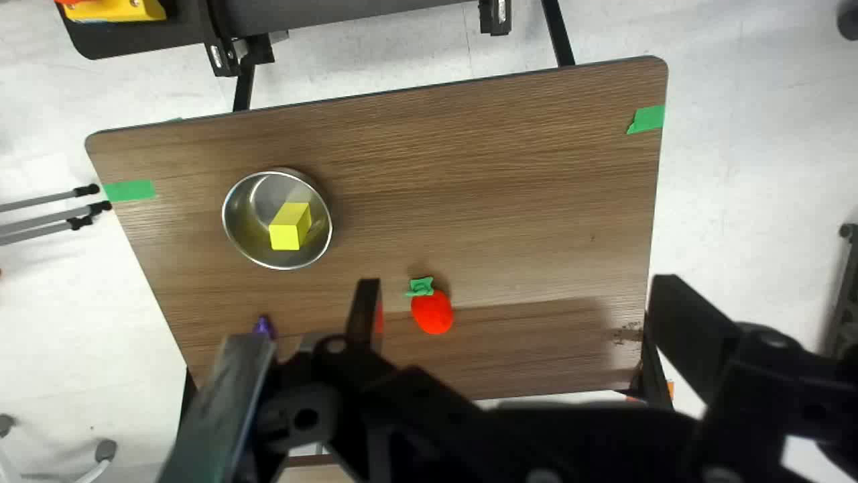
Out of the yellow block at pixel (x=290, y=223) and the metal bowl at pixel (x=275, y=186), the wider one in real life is the metal bowl.
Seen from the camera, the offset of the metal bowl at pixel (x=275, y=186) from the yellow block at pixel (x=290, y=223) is 2.6 centimetres to the left, 4.4 centimetres up and 3.0 centimetres forward.
